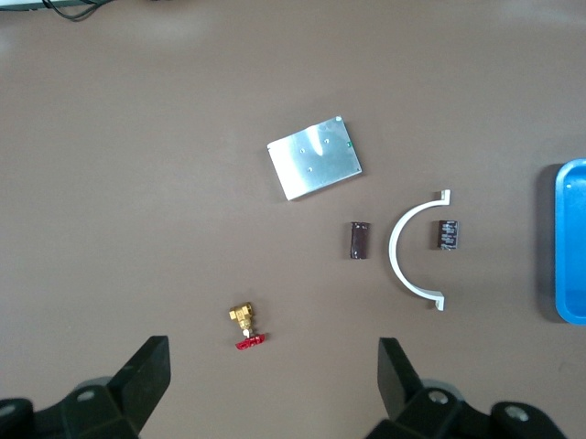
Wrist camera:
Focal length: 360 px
What's the depth to the table at 276,366? Reply in plain English.
Answer: Estimated at 639 millimetres.
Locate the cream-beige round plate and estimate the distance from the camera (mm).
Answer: I can't spot any cream-beige round plate.
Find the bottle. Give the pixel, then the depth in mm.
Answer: The camera can't see the bottle from here.
